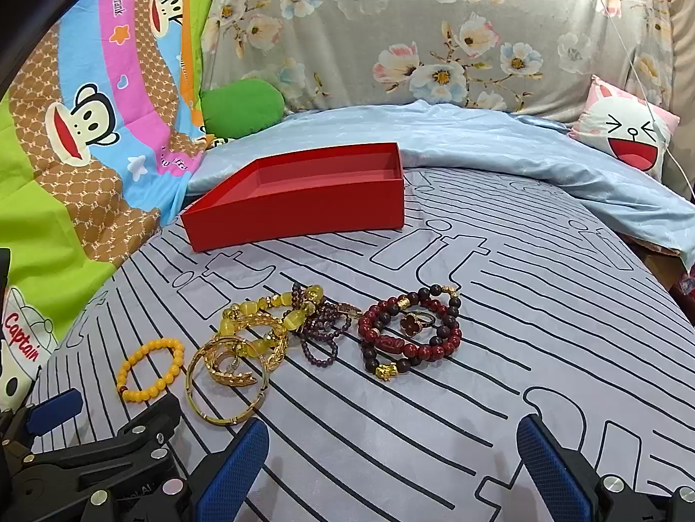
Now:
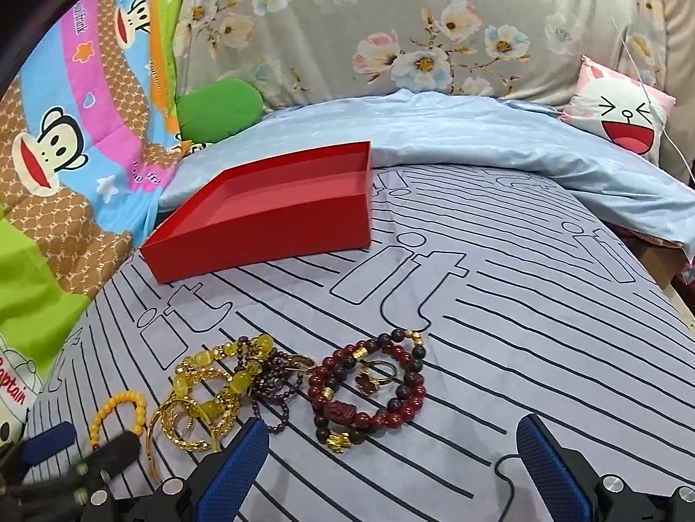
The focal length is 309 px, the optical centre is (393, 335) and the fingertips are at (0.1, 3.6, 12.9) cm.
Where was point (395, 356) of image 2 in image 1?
[432, 308]
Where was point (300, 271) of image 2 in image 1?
[340, 243]
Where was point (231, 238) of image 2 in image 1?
[273, 211]
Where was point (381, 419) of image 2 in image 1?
[426, 350]
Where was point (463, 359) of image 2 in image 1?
[490, 314]
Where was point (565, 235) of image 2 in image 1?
[571, 230]
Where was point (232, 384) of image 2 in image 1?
[284, 323]
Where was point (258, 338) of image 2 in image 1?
[311, 286]
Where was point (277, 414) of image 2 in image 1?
[326, 352]
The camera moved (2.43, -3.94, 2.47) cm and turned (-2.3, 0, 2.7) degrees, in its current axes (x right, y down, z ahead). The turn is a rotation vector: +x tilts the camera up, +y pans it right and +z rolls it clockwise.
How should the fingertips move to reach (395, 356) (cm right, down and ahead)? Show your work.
Match in image 1: (432, 308)
Lens distortion: small
Without the rotation = (432, 308) rotated by (2.3, 0, -2.7) degrees = (431, 294)
Parallax in y = 294 - 356 = -62 px
Pixels from centre = 294 - 335 = -41 px
Depth = (focal length * move down - pixels from centre * move ahead) / parallax = (309 * (-3.94) - (-41) * 2.47) / (-62) = (-1217.46 - (-101.27)) / (-62) = -1116.19 / (-62) = 18.0 cm
Right of the camera = (x - centre x) * depth / focal length = (395 - 393) * 18.0 / 309 = 0.1 cm
Down from the camera = (y - centre y) * depth / focal length = (356 - 335) * 18.0 / 309 = 1.2 cm
Offset = (right, down, depth) - fingertips = (0.1, 1.2, 18.0) - (0.1, 3.6, 12.9) = (0.0, -2.4, 5.1) cm
Between the fingers? no
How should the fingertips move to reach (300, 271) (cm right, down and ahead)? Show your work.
Match in image 1: (340, 243)
Lens distortion: small
Without the rotation = (340, 243) rotated by (2.3, 0, -2.7) degrees = (335, 232)
Parallax in y = 232 - 271 = -39 px
Pixels from centre = 232 - 335 = -103 px
Depth = (focal length * move down - pixels from centre * move ahead) / parallax = (309 * (-3.94) - (-103) * 2.47) / (-39) = (-1217.46 - (-254.41)) / (-39) = -963.05 / (-39) = 24.7 cm
Right of the camera ~ -7.8 cm
Down from the camera ~ -5.4 cm
Offset = (right, down, depth) - fingertips = (-7.8, -5.4, 24.7) - (0.1, 3.6, 12.9) = (-7.9, -9.0, 11.8) cm
Between the fingers? no
